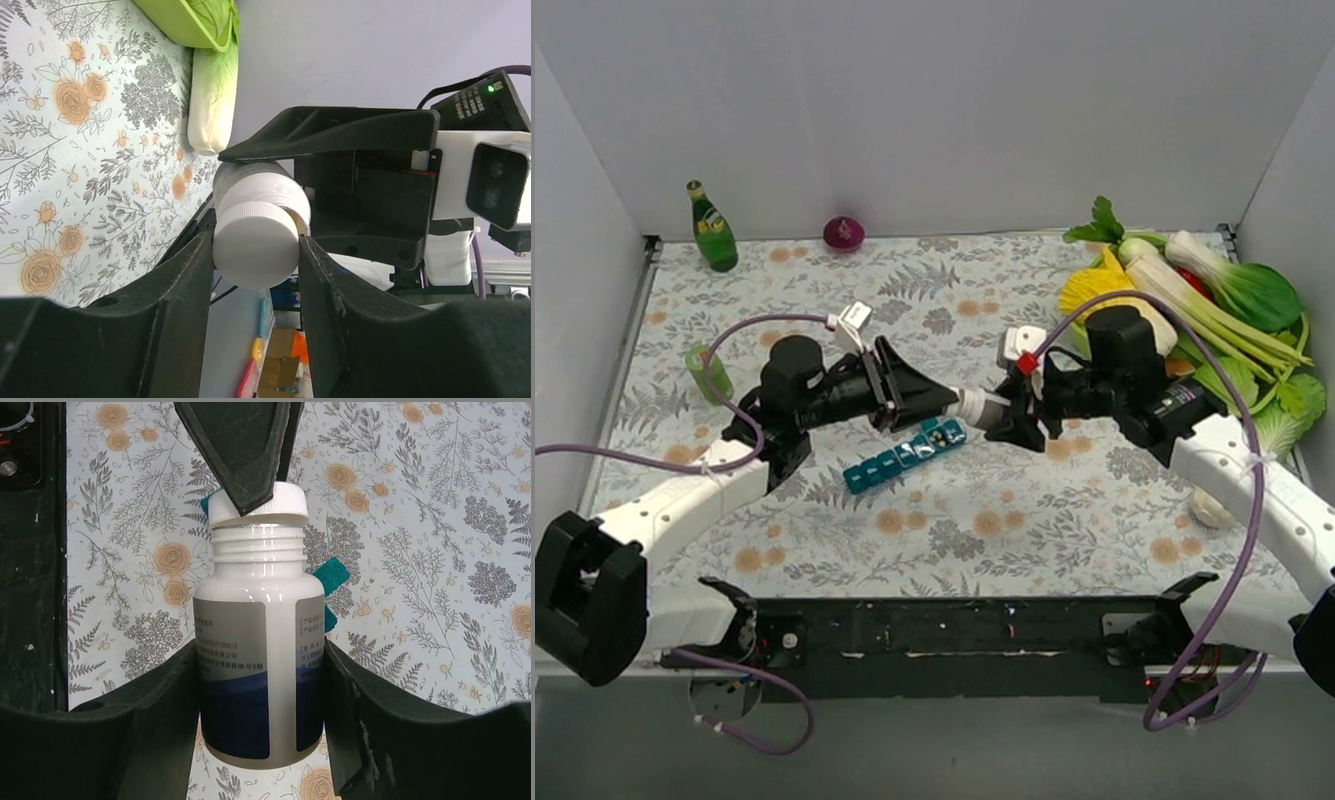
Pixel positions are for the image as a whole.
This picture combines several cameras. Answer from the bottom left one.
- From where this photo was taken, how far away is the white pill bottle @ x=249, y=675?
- 10.7 cm.
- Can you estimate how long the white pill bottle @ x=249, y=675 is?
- 8.9 cm.
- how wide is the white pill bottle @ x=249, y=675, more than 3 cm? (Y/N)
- Y.
